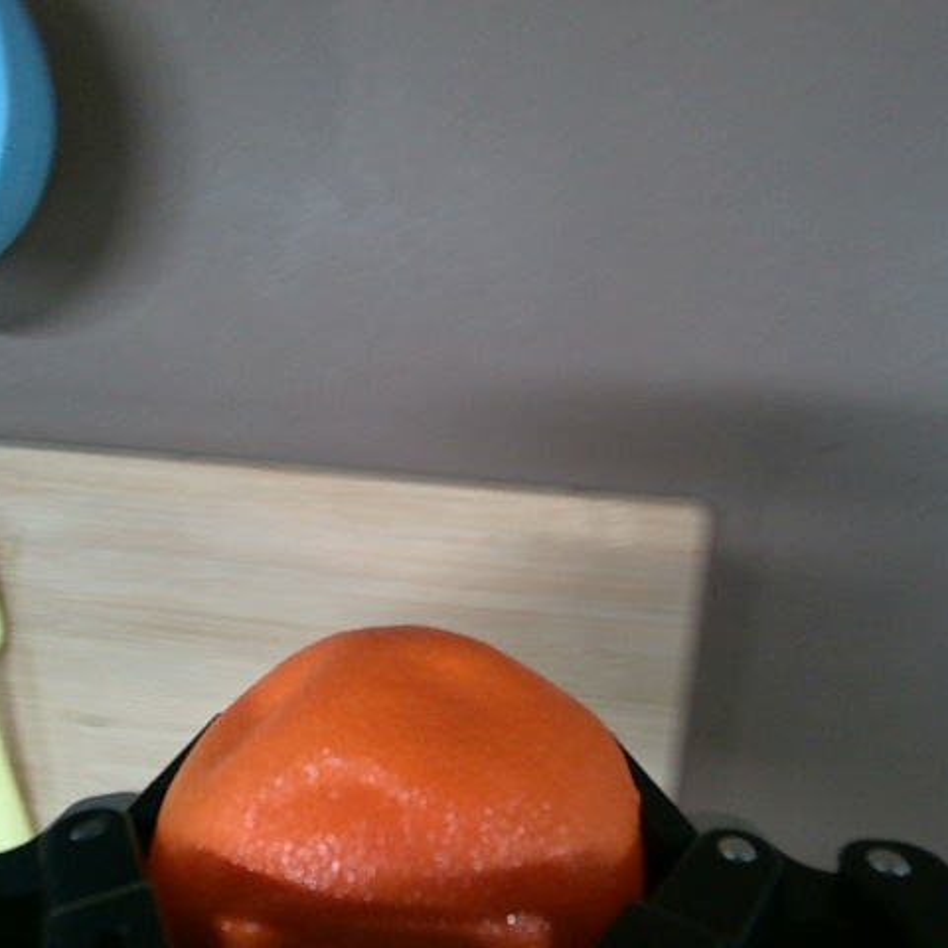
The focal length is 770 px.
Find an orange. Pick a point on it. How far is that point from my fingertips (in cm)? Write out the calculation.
Where the fingertips would meet: at (416, 772), depth ~ 16.4 cm
Orange: at (403, 790), depth ~ 10.1 cm
Forward = object depth - fingertip depth = 10.1 - 16.4 = -6.3 cm
Right of the fingertips ~ 0.2 cm
Down from the fingertips ~ -2.1 cm
Distance = sqrt(forward**2 + right**2 + down**2) = sqrt((-6.3)**2 + 0.2**2 + (-2.1)**2) = 6.6 cm
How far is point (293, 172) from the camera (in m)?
0.262
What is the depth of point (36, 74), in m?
0.234
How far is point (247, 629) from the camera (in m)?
0.284
